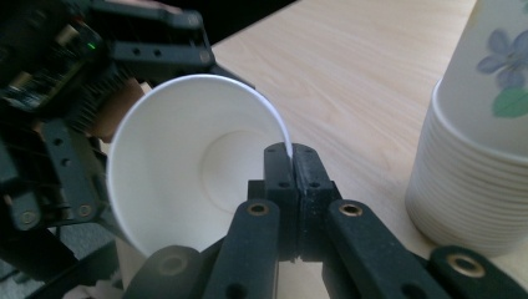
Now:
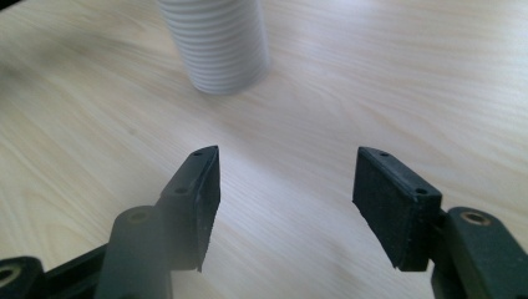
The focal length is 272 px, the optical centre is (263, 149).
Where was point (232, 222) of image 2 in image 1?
out of view
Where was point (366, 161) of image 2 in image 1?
on the gripper
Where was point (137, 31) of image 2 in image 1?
[331, 113]
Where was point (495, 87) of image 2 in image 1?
out of view
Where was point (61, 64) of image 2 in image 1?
hidden
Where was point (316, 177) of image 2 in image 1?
out of view
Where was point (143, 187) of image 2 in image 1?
out of view
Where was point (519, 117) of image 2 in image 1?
out of view
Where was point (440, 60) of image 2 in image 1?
out of view
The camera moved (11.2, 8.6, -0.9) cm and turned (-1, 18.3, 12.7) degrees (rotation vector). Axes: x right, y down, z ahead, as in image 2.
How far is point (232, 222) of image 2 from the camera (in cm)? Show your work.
Match in image 1: out of view, so can't triangulate
Estimated depth ~ 15.7 cm
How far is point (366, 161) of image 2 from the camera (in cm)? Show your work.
Match in image 1: it moves with the camera, so can't triangulate
Estimated depth ~ 9.3 cm
